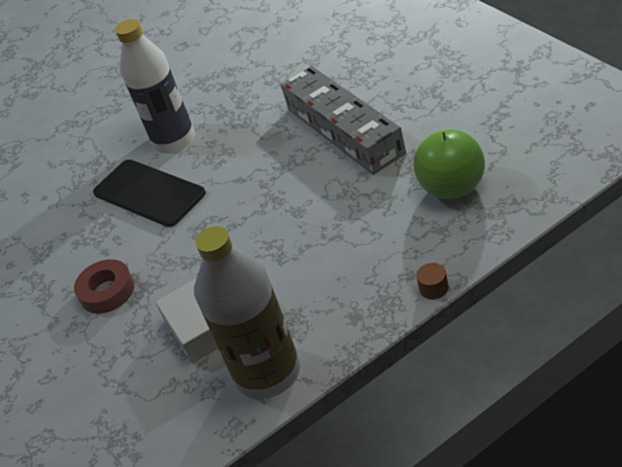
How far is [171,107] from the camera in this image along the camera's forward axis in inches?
49.70

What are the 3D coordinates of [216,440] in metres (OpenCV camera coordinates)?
(-0.090, 0.196, 0.975)

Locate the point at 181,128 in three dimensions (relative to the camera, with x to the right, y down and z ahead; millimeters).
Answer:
(-163, -131, 1287)

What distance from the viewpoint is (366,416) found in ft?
6.847

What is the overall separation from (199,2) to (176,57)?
0.452 ft

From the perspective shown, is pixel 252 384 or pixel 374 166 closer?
pixel 252 384

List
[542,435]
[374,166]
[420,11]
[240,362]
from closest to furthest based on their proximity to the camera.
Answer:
[542,435] < [240,362] < [374,166] < [420,11]

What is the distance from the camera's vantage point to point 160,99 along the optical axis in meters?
1.248

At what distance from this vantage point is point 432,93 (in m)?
1.268

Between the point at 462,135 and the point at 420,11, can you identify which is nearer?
the point at 462,135

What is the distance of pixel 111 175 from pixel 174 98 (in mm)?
126

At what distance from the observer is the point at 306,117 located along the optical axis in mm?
1268

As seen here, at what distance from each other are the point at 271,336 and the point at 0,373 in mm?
338

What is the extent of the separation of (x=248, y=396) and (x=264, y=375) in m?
0.043

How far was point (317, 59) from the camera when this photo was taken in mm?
1374

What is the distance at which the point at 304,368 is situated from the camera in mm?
1012

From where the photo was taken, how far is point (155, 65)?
1.222 meters
